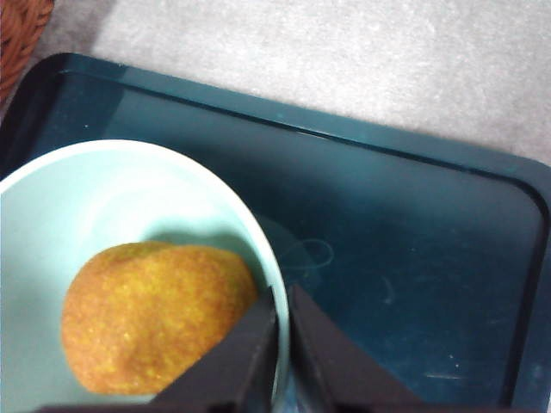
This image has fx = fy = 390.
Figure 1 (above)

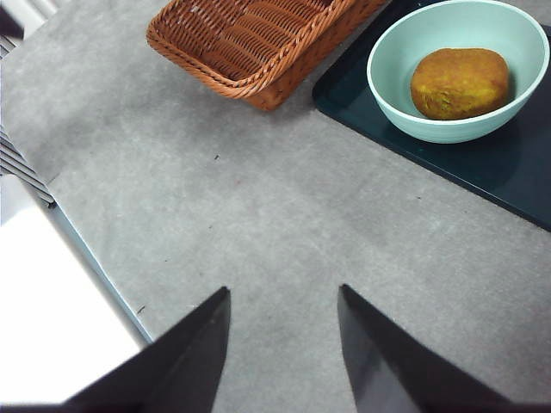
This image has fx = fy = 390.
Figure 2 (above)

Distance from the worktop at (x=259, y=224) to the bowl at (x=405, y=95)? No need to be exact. 16cm
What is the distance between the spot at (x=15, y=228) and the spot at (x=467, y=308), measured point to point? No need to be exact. 46cm
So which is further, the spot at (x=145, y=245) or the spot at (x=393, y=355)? the spot at (x=145, y=245)
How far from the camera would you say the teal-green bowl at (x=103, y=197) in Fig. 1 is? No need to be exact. 14cm
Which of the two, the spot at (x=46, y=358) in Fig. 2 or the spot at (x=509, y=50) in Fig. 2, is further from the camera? the spot at (x=46, y=358) in Fig. 2
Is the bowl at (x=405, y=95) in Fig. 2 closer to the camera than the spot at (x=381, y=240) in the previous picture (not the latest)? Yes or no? no
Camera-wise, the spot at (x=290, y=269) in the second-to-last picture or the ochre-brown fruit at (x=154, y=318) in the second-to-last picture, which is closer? the ochre-brown fruit at (x=154, y=318) in the second-to-last picture
